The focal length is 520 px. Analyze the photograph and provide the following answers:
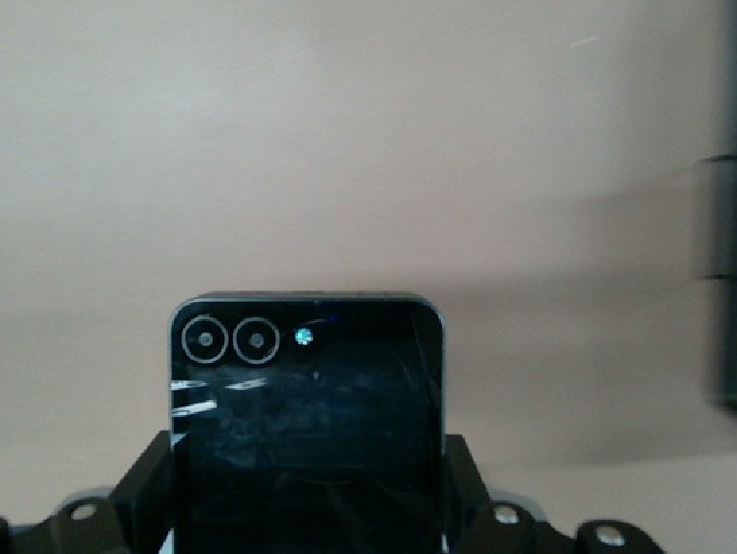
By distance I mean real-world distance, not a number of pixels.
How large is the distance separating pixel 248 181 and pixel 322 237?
0.217ft

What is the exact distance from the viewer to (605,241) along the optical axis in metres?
0.392

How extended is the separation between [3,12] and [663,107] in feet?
1.522

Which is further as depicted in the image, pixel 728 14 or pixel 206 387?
pixel 728 14

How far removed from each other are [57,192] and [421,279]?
267 millimetres

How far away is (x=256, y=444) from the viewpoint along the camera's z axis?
0.472ft

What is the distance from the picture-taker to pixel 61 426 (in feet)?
1.262

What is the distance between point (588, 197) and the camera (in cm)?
38.6

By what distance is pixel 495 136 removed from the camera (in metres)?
0.373

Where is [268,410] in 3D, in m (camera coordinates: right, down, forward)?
(-0.027, 0.037, 0.143)

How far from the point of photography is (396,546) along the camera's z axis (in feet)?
0.477

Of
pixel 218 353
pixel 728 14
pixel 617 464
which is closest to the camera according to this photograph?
pixel 218 353

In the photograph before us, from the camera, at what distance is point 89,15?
339 millimetres

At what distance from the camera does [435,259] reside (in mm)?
385

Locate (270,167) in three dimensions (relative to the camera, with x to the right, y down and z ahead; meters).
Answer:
(-0.070, -0.077, 0.365)

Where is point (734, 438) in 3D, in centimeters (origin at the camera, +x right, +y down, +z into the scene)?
(29.3, 12.9, 42.7)

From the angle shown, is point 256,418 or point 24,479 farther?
point 24,479

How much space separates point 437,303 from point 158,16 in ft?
0.919

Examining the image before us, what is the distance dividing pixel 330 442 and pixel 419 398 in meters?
0.027

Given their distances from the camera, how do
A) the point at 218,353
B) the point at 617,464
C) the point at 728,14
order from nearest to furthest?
1. the point at 218,353
2. the point at 728,14
3. the point at 617,464

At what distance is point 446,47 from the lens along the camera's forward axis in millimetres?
361

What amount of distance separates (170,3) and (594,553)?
38.2 cm

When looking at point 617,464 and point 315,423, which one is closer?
point 315,423
